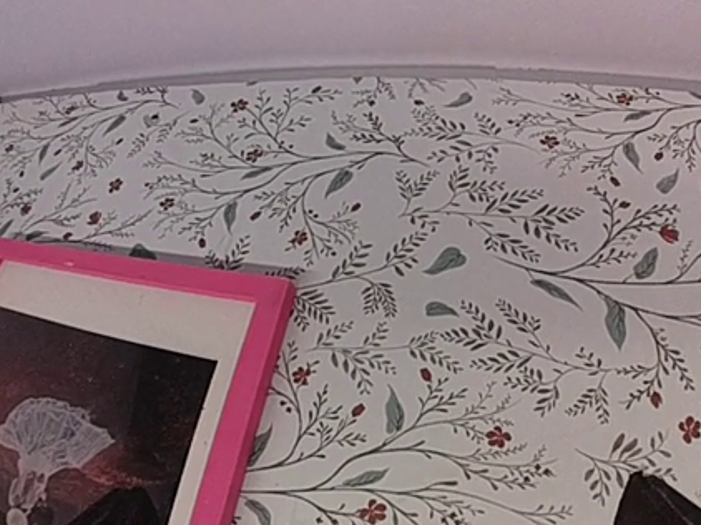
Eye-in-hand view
Compare the depth of the spot at [492, 286] and the spot at [30, 22]; which is closer to the camera?
A) the spot at [30, 22]
B) the spot at [492, 286]
Answer:
B
Compare the depth of the spot at [668, 281] and the spot at [655, 50]; which is closer to the camera?
A) the spot at [668, 281]
B) the spot at [655, 50]
Answer:
A
How far apart, point to point, are the spot at [492, 286] and the spot at [668, 281]?
A) 5.4 cm
B) 8.4 cm
C) 3.5 cm
D) 13.1 cm
Answer:
D
In this picture, how far from the camera is the spot at [477, 58]?
A) 25.1 cm
B) 50.6 cm
C) 102.0 cm
Answer:
B
For the log: distance between the spot at [30, 22] and the spot at [655, 50]?
A) 106.7 cm
B) 44.2 cm
C) 68.7 cm
D) 165.7 cm
Answer:
C
Quick check: how far is the spot at [477, 58] from the spot at [348, 161]?
A) 8.4 cm
B) 32.8 cm
C) 16.6 cm
Answer:
C
Quick one: depth of the spot at [625, 62]?
A) 46.9 cm
B) 96.6 cm
Answer:
A
distance from camera to the spot at [348, 161]?
A) 47.6 cm
B) 26.0 cm
C) 87.2 cm
Answer:
A
